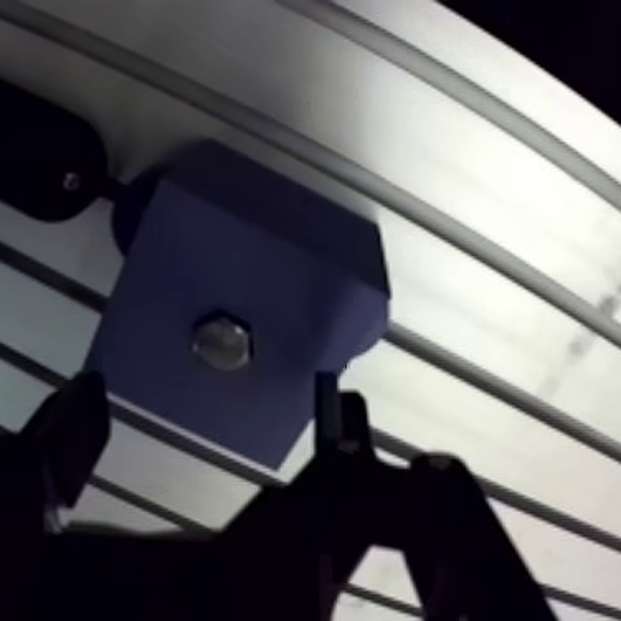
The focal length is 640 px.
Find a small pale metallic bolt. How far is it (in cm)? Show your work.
Pixel: (220, 336)
Edges: (194, 342), (251, 342)
Size in the image = 251 - 194 = 57 px
True size ≈ 1.8 cm
Depth = focal length * true size / size in the image = 640 * 1.8 / 57 = 20.2 cm
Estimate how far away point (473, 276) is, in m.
0.252
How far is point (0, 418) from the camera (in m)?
0.296
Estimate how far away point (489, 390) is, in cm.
28.1
